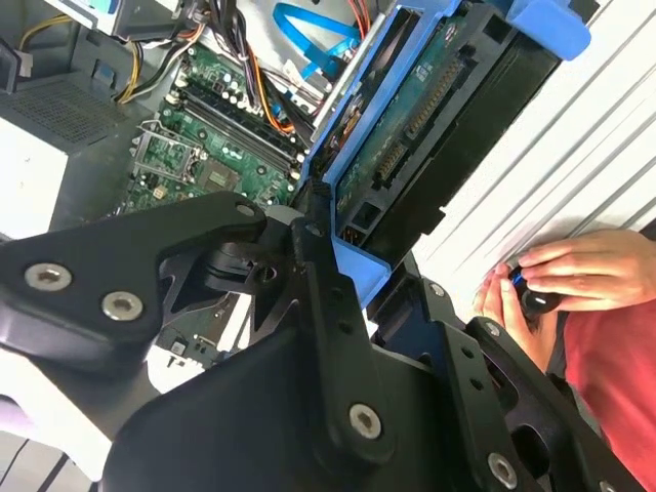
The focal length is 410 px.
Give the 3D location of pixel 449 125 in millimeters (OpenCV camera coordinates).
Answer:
(32, -31, 106)

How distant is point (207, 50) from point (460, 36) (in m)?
0.38

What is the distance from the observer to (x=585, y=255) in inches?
17.12

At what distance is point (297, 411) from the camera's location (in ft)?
0.23

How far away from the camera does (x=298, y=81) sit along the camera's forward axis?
36.7 centimetres

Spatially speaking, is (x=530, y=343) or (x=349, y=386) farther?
(x=530, y=343)

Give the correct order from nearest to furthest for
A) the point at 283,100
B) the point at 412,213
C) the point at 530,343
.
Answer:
1. the point at 412,213
2. the point at 283,100
3. the point at 530,343

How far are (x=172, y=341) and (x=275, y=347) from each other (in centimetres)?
37.6

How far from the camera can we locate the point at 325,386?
0.07 m

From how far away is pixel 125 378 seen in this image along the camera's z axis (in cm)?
6.6

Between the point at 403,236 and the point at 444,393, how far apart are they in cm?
5.3

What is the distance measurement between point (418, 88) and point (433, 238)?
16.10 inches

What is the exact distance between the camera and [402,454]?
0.222 feet

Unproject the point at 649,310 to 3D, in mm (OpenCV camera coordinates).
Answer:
(475, 97, 591)

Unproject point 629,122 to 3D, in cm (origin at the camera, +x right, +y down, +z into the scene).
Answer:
(31.6, -12.7, 41.8)

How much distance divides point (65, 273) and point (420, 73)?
10.4cm

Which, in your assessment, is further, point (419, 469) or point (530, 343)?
point (530, 343)

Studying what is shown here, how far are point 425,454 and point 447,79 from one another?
3.45 inches

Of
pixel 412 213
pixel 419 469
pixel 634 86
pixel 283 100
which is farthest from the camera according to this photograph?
pixel 634 86

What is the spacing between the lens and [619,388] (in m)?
0.62

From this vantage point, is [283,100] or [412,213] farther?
[283,100]

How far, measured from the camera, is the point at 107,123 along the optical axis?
1.276 feet

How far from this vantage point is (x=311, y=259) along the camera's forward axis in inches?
3.95
